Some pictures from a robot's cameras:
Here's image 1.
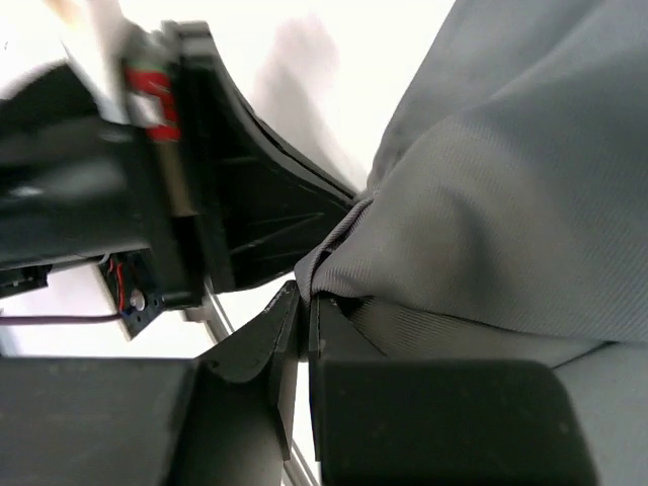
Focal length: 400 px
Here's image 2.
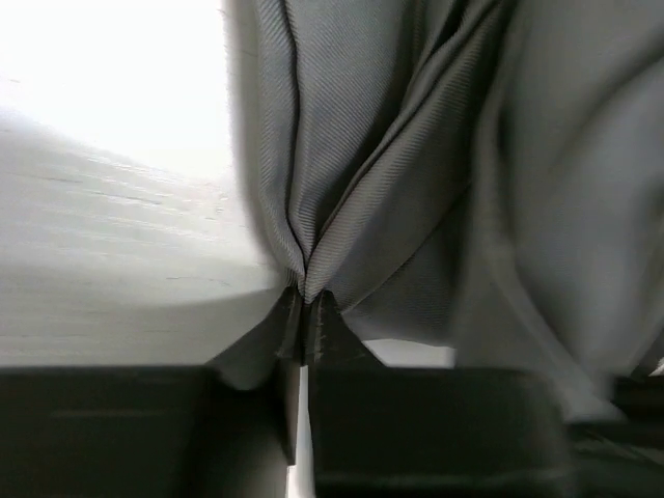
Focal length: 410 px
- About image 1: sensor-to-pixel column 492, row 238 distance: 14 centimeters
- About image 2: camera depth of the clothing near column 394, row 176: 13 centimeters
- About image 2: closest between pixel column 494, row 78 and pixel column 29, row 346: Pixel column 29, row 346
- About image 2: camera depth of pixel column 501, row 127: 13 centimeters
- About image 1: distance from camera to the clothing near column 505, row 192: 13 centimeters
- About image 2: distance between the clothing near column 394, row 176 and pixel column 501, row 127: 4 centimeters
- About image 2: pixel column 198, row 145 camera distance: 11 centimeters
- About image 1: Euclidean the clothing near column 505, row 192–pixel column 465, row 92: 6 centimeters
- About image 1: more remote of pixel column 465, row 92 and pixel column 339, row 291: Pixel column 465, row 92
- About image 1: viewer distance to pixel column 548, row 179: 13 centimeters
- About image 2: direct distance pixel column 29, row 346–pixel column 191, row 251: 5 centimeters
